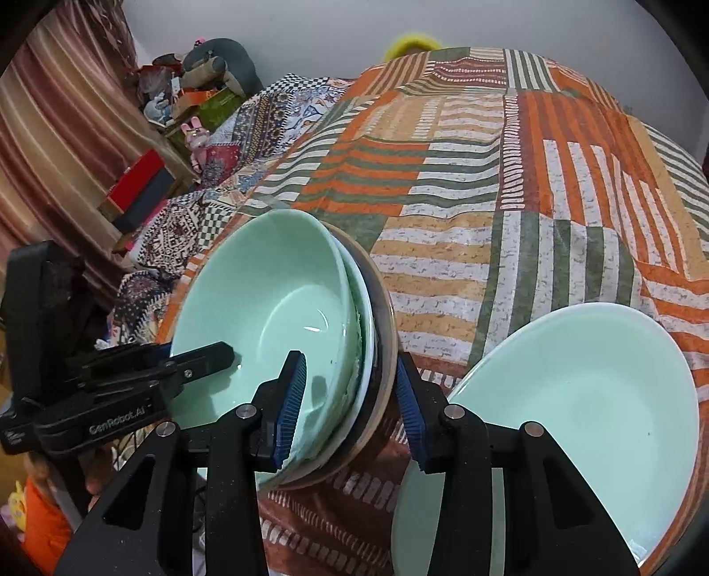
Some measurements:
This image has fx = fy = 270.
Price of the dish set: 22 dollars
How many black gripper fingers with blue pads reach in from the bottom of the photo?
There are two black gripper fingers with blue pads.

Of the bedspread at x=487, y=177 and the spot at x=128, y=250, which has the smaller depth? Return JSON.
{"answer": "bedspread at x=487, y=177"}

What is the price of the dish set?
The dish set costs 22 dollars.

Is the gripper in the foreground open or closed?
Open

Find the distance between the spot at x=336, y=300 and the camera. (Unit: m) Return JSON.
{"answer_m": 0.152}

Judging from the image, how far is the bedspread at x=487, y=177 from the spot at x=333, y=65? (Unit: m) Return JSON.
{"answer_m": 1.487}

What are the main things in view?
Pale green dishes, a patterned bedspread, striped curtains, black grippers

